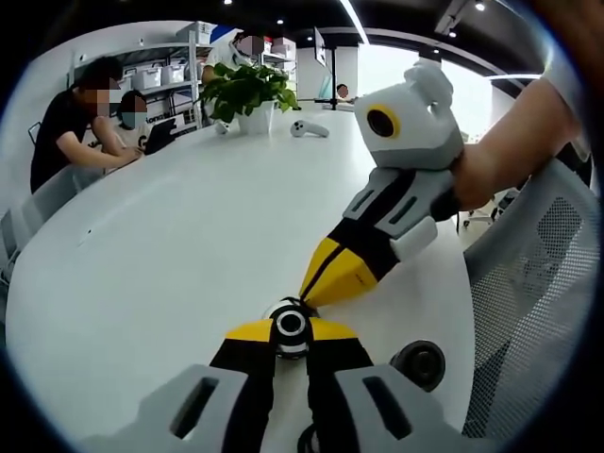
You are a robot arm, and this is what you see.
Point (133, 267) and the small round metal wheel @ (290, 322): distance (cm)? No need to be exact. 21 cm
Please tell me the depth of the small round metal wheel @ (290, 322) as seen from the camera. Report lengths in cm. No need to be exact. The camera is 12 cm from the small round metal wheel @ (290, 322).
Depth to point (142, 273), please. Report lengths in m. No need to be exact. 0.18 m, roughly.
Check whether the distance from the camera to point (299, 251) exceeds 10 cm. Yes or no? yes
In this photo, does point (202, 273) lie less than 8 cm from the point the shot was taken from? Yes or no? no
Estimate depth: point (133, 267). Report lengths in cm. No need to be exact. 18 cm or so.
